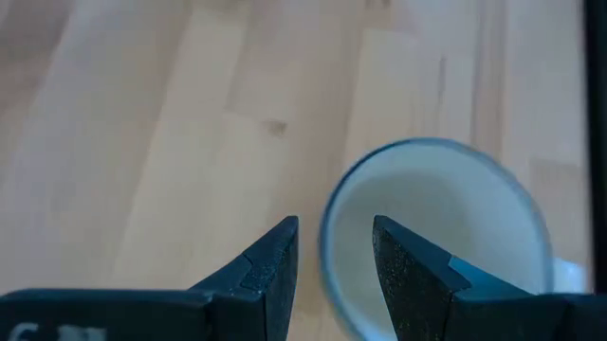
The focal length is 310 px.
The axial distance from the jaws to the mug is 21mm.
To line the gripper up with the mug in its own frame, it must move 9mm up.
